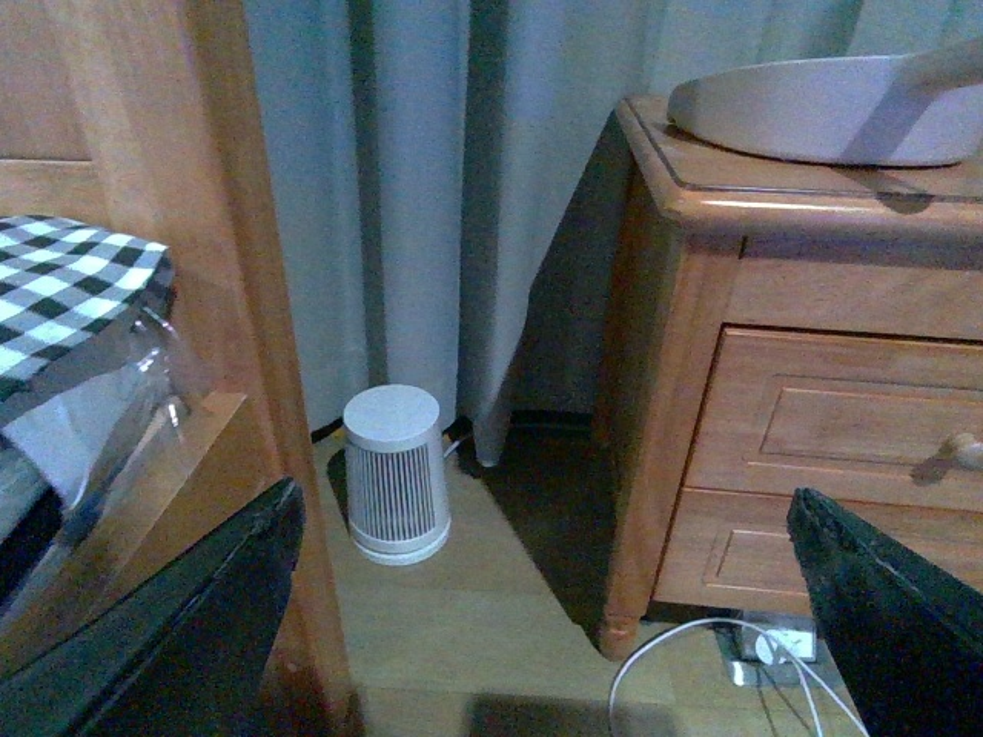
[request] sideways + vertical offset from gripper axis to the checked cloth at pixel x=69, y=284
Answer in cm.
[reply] Left 18.8 cm and down 2.6 cm
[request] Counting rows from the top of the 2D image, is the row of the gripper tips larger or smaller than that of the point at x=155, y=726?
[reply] Smaller
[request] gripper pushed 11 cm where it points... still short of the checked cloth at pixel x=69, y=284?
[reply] Yes
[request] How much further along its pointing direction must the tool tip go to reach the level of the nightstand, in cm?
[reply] Approx. 28.8 cm
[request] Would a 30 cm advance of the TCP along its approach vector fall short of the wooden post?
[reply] No
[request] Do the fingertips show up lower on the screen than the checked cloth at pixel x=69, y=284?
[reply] Yes
